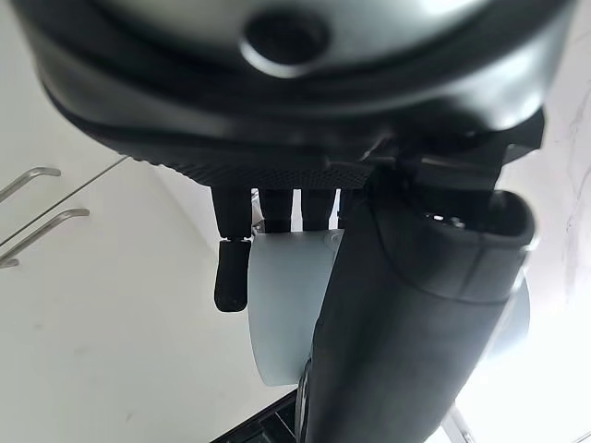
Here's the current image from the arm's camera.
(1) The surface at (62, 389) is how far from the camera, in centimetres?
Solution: 43.6
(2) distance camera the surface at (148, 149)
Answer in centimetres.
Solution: 6.3
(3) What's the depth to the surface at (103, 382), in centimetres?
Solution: 44.4
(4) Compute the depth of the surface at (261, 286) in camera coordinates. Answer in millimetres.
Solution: 125
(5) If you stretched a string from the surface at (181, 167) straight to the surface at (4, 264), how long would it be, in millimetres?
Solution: 513
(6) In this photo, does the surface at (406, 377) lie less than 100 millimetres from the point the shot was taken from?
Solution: yes
